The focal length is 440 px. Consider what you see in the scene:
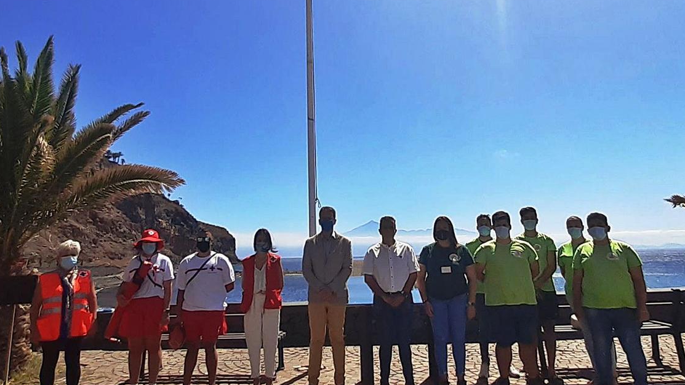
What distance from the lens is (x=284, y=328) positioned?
6411 millimetres

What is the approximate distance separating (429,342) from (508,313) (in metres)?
1.09

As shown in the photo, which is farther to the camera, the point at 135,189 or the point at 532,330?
the point at 135,189

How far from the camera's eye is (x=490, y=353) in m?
6.59

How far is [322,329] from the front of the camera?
4.92 m

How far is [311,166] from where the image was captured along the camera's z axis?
24.8 ft

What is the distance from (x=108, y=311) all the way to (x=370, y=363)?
14.0ft

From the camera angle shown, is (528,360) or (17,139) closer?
(528,360)

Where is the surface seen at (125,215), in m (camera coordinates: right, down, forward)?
(-33.06, 3.52, 66.39)

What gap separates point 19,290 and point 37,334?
7.01ft

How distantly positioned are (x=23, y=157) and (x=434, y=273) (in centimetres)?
579

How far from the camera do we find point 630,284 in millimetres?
4670

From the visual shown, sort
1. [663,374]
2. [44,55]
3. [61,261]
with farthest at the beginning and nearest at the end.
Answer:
[44,55] > [663,374] > [61,261]

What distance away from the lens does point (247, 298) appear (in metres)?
4.99

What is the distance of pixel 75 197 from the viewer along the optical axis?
6.79 metres

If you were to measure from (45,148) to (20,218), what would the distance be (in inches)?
42.1

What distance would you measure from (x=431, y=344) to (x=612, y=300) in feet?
6.73

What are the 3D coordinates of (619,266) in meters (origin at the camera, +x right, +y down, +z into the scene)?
(2.90, 0.78, 4.69)

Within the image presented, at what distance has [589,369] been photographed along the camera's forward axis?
5.77 m

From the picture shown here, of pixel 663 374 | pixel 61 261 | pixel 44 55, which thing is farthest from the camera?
pixel 44 55

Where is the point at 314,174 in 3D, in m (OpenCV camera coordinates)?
(-0.49, -0.30, 7.50)

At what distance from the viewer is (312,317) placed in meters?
4.93
